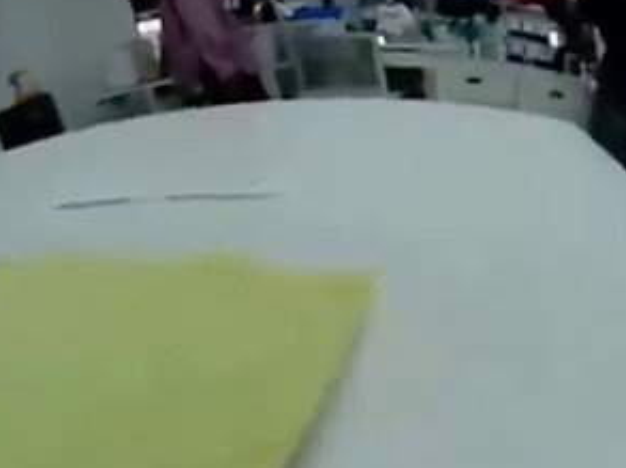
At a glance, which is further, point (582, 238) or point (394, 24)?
point (394, 24)

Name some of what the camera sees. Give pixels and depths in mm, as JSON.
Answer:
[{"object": "thin line marking", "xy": [171, 197], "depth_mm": 461}, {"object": "garment", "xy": [118, 398], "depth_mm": 178}, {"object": "white pillar", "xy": [33, 13], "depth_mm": 2291}]

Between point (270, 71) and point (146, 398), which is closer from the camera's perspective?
point (146, 398)

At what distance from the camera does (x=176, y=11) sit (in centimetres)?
168.1

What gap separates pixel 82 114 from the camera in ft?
8.825

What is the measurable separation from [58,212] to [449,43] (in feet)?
18.787

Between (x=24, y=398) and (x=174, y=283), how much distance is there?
4.52 inches

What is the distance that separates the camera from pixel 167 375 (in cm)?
19.0

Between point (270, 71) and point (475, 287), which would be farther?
point (270, 71)

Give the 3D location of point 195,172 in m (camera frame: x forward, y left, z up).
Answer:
(0.542, 0.138, 0.080)

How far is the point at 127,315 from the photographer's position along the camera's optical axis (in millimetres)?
242

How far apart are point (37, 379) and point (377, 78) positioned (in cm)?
216.8

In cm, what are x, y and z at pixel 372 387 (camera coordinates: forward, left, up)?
(19.7, -2.9, -6.8)

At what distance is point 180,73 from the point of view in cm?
181.9

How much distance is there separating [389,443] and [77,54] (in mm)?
3222

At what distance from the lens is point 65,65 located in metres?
2.558

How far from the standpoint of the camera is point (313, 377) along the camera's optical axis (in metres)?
0.188

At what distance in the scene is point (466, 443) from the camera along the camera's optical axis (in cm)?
16.6
